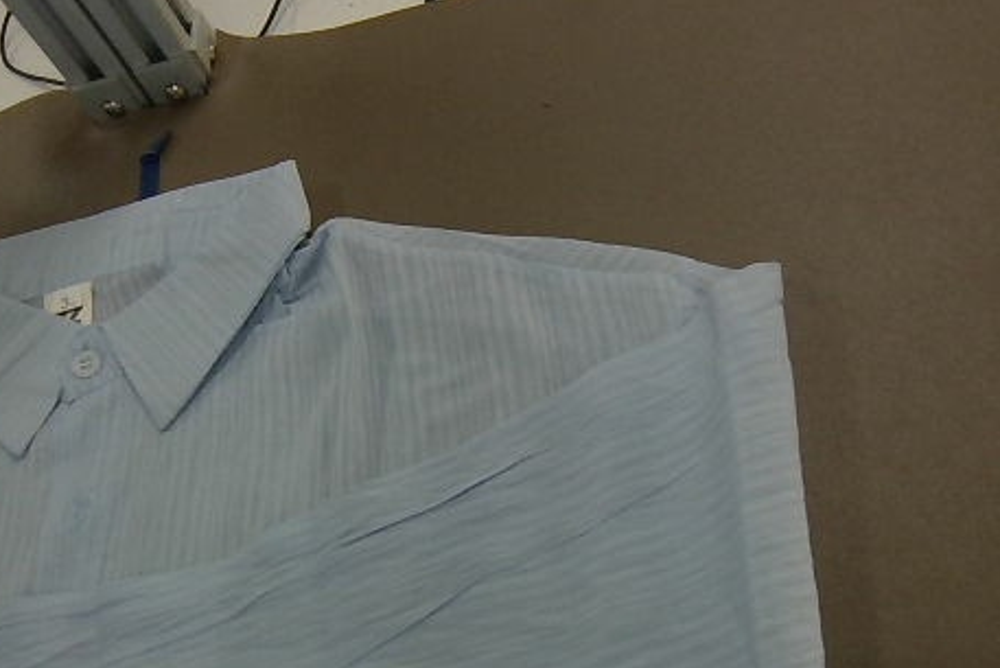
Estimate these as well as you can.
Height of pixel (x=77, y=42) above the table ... 5 cm
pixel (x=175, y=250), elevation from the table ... 0 cm
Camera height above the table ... 31 cm
